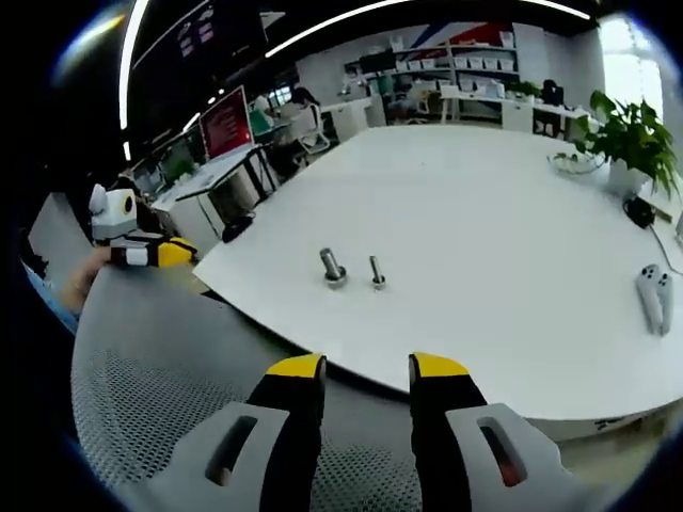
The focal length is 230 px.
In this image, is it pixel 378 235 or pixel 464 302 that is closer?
pixel 464 302

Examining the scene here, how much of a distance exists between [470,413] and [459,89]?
3.751 metres

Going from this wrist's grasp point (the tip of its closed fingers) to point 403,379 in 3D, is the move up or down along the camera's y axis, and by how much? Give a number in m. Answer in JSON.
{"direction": "down", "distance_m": 0.093}

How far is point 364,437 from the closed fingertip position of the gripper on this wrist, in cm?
16.9

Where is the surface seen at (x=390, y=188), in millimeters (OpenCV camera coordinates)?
(92, -183, 582)

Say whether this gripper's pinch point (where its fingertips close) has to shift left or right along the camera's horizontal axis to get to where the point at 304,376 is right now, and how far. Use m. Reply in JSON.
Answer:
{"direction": "left", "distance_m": 0.033}

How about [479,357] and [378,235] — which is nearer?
[479,357]

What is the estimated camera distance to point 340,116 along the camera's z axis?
3174 millimetres

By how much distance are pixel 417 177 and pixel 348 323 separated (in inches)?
18.45

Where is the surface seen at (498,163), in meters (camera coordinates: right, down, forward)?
(0.467, -0.303, 0.584)

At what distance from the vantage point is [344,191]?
2.066ft

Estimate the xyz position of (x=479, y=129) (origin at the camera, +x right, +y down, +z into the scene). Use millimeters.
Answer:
(637, -653, 899)

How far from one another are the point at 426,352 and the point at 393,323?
0.064 metres

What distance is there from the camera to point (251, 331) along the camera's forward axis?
347mm

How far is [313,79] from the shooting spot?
3476 millimetres

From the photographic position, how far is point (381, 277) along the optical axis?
350 millimetres

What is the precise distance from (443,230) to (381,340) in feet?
0.815

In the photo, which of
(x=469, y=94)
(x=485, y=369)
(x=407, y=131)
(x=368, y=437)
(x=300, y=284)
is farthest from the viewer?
(x=469, y=94)

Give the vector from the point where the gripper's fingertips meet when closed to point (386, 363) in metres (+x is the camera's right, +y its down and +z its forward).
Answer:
(0.028, 0.080, 0.134)

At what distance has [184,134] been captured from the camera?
2.567 m

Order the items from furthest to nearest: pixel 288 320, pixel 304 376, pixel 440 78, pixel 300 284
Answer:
pixel 440 78 → pixel 300 284 → pixel 288 320 → pixel 304 376

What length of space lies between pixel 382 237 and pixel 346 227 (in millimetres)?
94

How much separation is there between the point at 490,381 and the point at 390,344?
5.62 inches

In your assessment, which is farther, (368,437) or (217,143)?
(217,143)

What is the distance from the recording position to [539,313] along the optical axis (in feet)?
0.792

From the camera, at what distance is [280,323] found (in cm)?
34.3

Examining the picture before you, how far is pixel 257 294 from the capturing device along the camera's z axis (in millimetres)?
404
